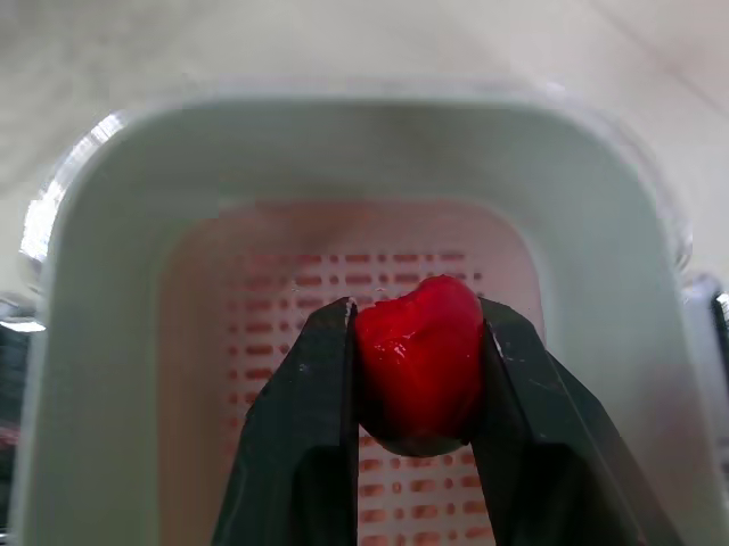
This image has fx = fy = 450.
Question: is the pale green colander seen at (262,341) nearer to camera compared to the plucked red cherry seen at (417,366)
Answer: no

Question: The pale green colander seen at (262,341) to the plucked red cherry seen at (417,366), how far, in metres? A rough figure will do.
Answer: About 0.09 m, straight-line.

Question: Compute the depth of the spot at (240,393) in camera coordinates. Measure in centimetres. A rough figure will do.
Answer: 15 cm from the camera.

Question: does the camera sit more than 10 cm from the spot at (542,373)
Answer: no

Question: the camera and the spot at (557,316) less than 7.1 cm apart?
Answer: no

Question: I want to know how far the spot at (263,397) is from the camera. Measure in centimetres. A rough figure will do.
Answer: 6 cm.

